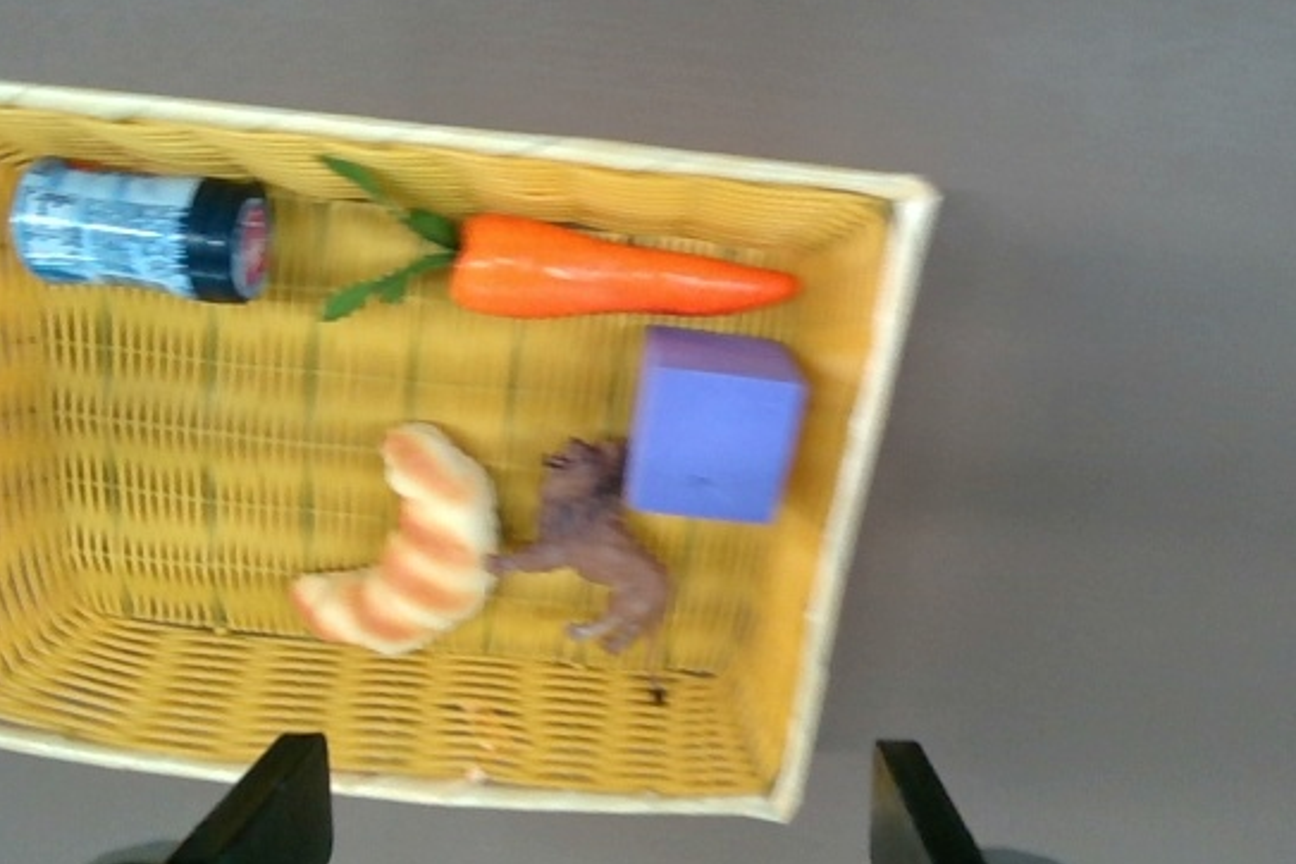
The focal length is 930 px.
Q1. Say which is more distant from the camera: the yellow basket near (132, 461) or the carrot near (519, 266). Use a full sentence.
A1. Comparing the yellow basket near (132, 461) with the carrot near (519, 266), the object at greater depth is the yellow basket.

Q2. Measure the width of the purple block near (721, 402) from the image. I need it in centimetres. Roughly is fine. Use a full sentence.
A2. The purple block near (721, 402) is approximately 6 centimetres in width.

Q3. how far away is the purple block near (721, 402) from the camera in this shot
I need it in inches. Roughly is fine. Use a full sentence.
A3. Along the camera's viewing axis, the purple block near (721, 402) is 14 inches out.

